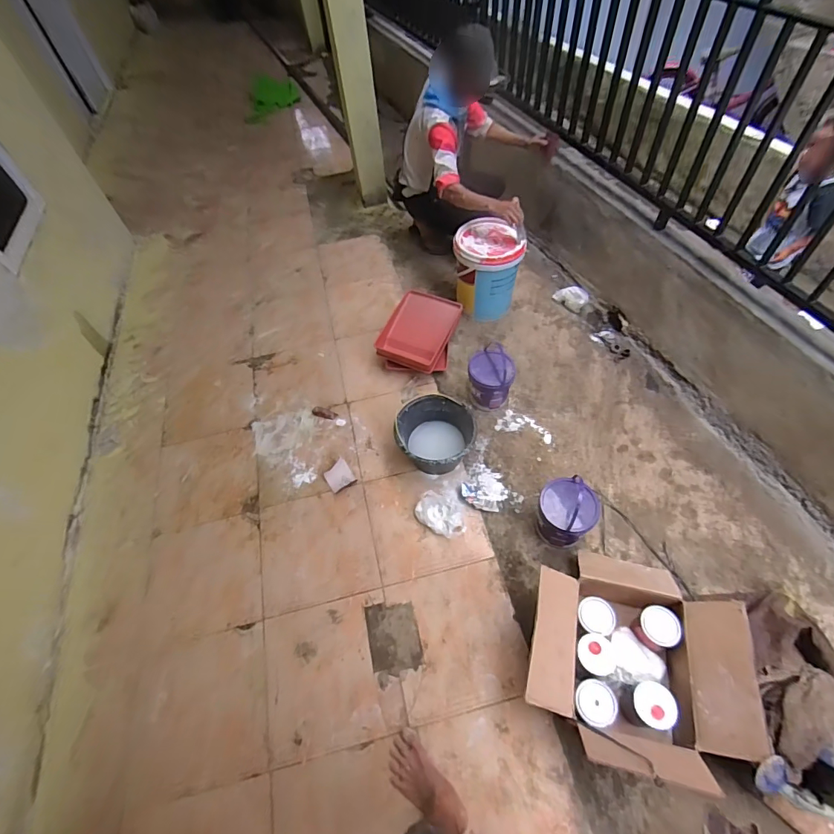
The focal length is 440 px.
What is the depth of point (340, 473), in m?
1.704
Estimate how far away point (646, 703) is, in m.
1.102
